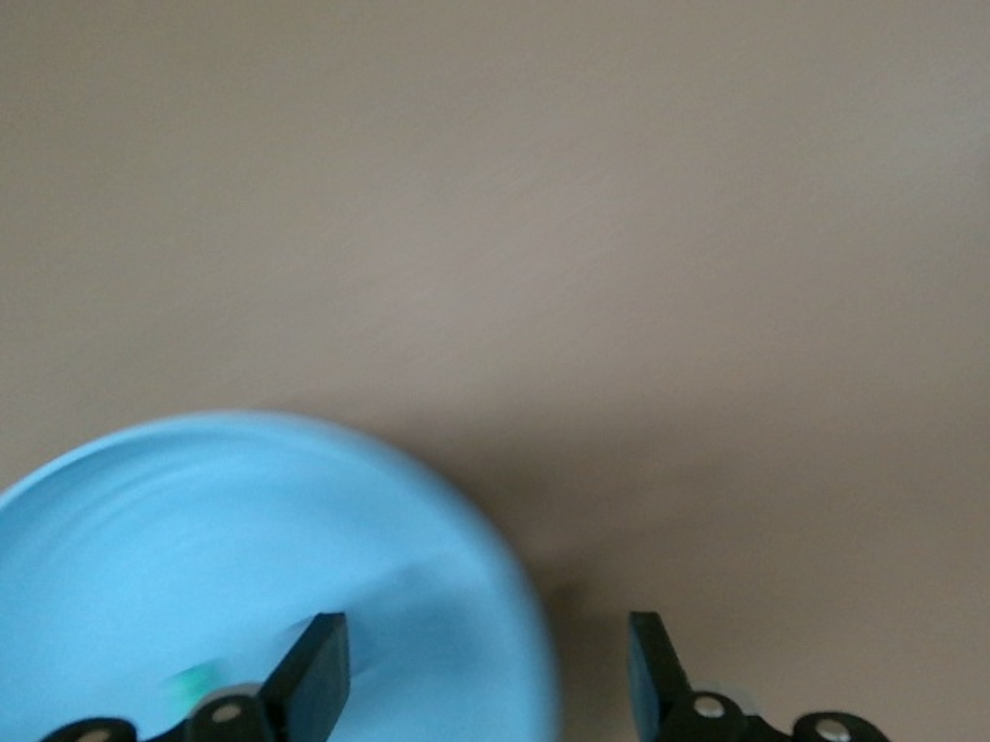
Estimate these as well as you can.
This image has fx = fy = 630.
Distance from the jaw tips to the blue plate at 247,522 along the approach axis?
0.046 m.
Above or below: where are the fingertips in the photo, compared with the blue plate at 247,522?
Below.
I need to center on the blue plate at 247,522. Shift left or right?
Left.
